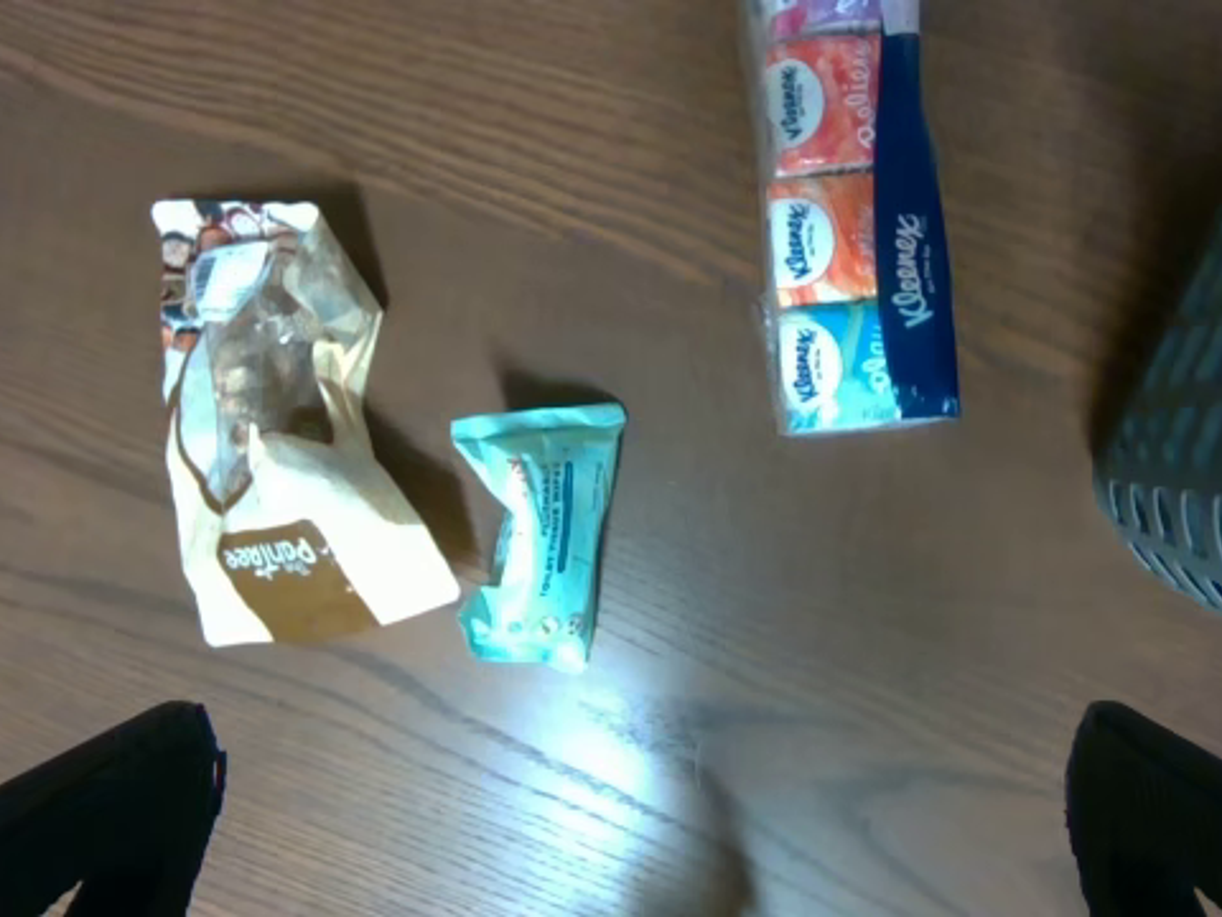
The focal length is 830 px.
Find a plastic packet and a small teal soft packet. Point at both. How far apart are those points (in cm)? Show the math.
Plastic packet: at (861, 284), depth ≈ 33.8 cm
Small teal soft packet: at (538, 454), depth ≈ 36.8 cm
Difference in the image plane ≈ 15.2 cm
Depth difference = 36.8 - 33.8 = 3.0 cm
Distance = sqrt(difference in the image plane^2 + depth difference^2) = sqrt(15.2^2 + 3.0^2) = 15.5 cm
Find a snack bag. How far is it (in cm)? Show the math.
Position in the image: (306, 543)
Opposite edges: (215, 202), (337, 636)
Size in pixels = sqrt((337 - 215)^2 + (636 - 202)^2) = 451 px
Physical size ≈ 22.6 cm
Depth = focal length * physical size / size in pixels = 830 * 22.6 / 451 = 41.6 cm
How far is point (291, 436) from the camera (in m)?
0.383
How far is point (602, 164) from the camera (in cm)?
40.8
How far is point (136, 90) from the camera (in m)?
0.435
